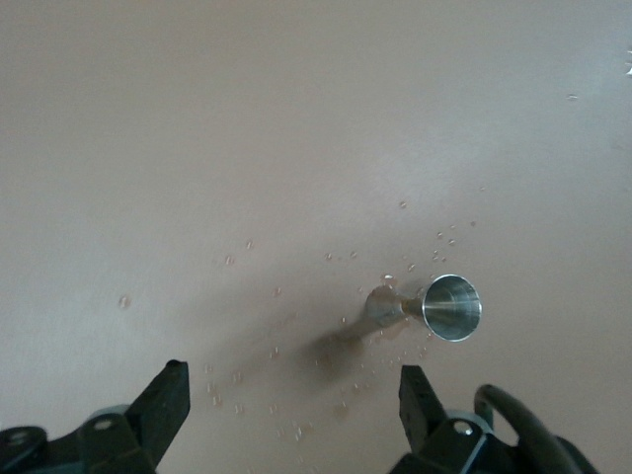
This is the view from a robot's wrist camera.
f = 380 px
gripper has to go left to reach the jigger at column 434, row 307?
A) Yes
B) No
B
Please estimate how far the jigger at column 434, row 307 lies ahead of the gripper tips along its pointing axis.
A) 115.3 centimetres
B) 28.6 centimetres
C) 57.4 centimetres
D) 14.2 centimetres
D
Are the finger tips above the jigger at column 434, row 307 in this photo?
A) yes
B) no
B
